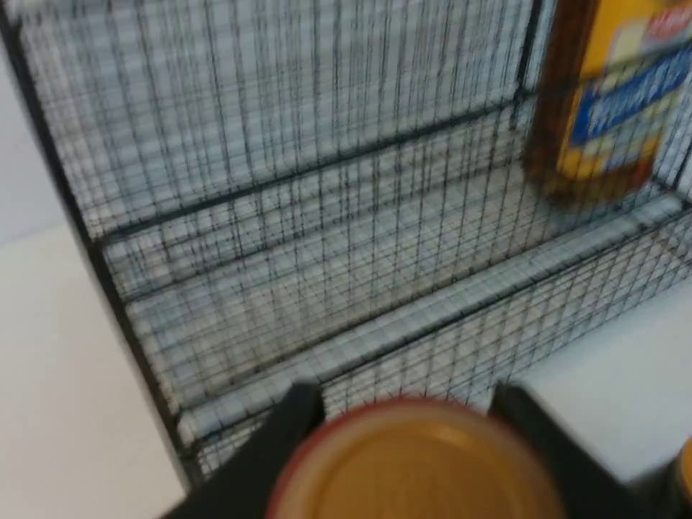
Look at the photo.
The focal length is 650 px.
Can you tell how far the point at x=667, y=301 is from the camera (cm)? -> ~41.6 cm
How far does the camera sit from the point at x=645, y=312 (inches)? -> ~16.1 in
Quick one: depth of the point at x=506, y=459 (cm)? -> ~7.7 cm
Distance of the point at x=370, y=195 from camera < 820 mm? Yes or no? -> yes
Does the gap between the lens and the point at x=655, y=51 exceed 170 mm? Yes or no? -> yes
